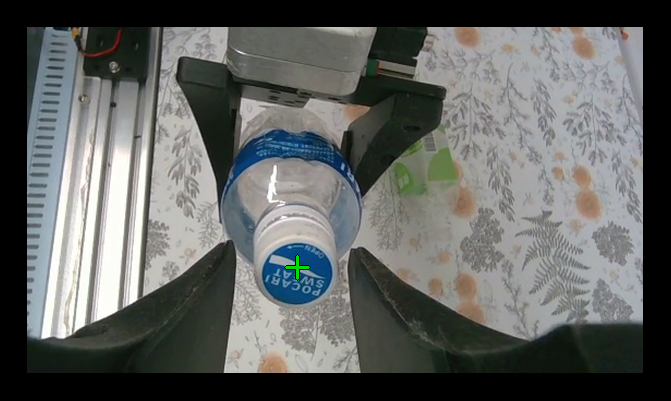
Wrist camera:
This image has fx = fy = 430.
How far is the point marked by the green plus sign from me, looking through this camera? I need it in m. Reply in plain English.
It's 0.145 m away.
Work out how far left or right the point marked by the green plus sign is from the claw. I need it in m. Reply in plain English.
0.002 m right, roughly.
